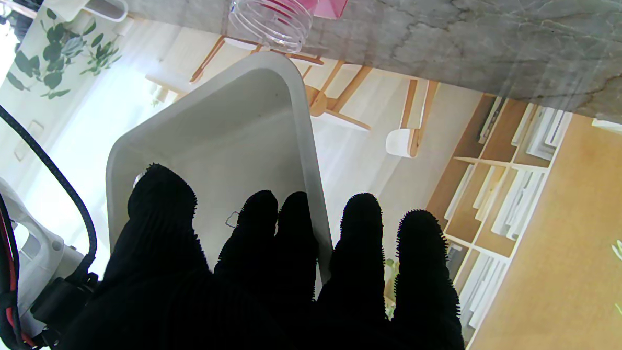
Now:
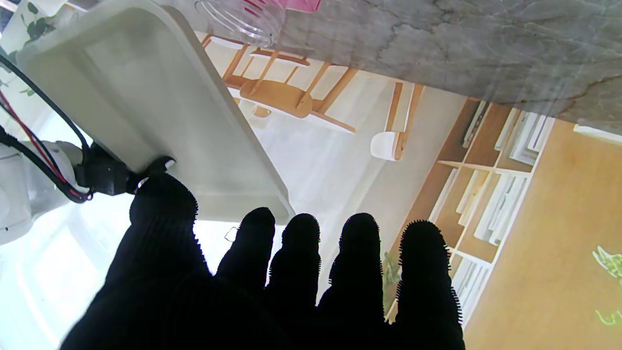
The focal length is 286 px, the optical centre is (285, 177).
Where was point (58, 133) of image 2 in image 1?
[79, 135]
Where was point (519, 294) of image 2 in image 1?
[537, 288]
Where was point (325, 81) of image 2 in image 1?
[339, 79]
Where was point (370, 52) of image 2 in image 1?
[385, 50]
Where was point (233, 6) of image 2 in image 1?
[266, 17]
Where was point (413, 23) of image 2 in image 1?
[428, 22]
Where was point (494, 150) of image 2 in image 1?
[511, 145]
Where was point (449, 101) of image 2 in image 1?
[464, 98]
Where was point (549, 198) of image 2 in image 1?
[567, 192]
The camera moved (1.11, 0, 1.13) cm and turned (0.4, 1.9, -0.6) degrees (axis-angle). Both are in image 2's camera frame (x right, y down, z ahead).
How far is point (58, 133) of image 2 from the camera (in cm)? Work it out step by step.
Match in image 1: (79, 135)
Lens distortion: small
Without the rotation = (79, 135) rotated by (-0.4, -1.9, 0.6) degrees = (65, 134)
Disparity in x = 65 - 58 = 7 px, too small to triangulate
Depth by eye ≈ 79.9 cm
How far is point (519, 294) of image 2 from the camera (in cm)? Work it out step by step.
Match in image 1: (537, 288)
Lens distortion: small
Without the rotation = (537, 288) rotated by (-0.4, -1.9, 0.6) degrees = (520, 290)
Disparity in y = 290 - 294 = -4 px, too small to triangulate
Depth by eye ≈ 32.5 cm
